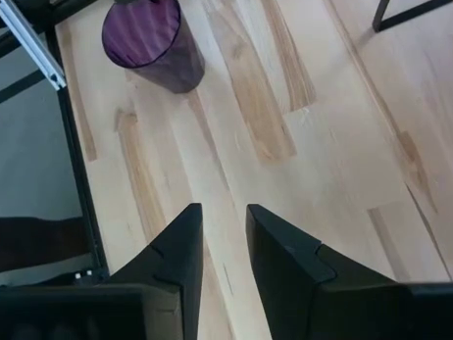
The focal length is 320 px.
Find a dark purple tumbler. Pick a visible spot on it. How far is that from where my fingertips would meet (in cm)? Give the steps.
Where the fingertips would meet: pixel (232, 217), depth ≈ 10.9 cm
Dark purple tumbler: pixel (149, 44), depth ≈ 36.5 cm
Forward = object depth - fingertip depth = 36.5 - 10.9 = 25.6 cm
Right of the fingertips ≈ -7.0 cm
Down from the fingertips ≈ -15.5 cm
Total distance = sqrt(forward^2 + right^2 + down^2) = sqrt(25.6^2 + (-7.0)^2 + (-15.5)^2) = 30.7 cm
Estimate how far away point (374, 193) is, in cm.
33.0
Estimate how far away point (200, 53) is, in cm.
40.2
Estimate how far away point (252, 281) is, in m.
0.358
